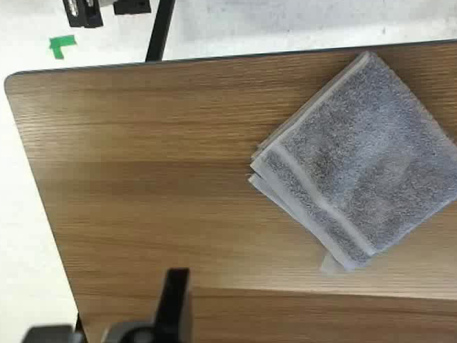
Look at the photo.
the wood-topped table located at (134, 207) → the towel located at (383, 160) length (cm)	30.3
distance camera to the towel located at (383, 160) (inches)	19.3
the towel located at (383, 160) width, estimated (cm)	17.3
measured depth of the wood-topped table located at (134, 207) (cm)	62.1
